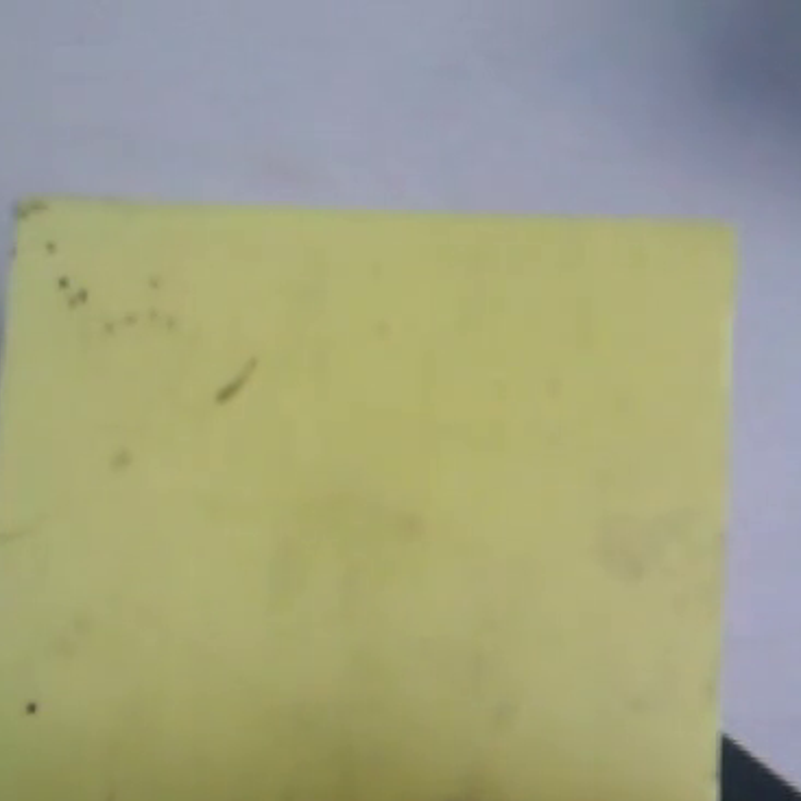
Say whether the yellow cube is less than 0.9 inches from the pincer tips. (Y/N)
N.
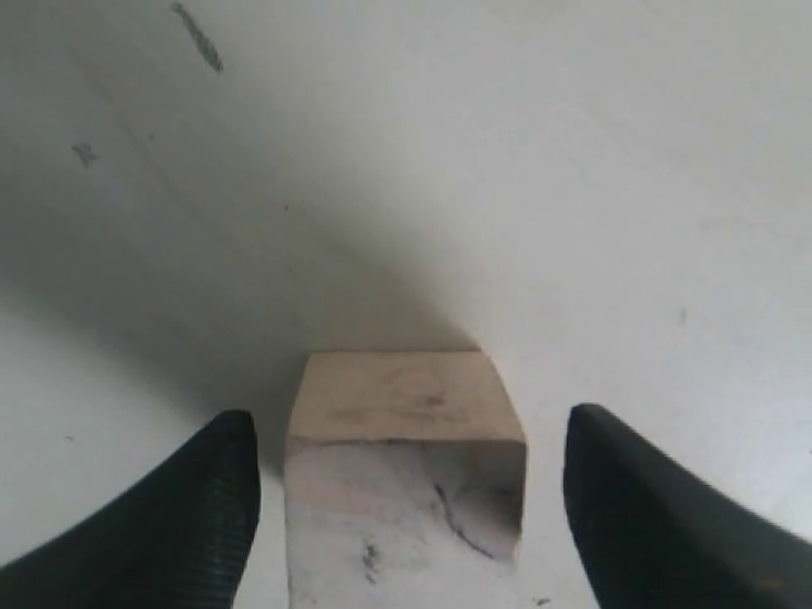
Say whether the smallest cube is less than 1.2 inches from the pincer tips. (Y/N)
Y.
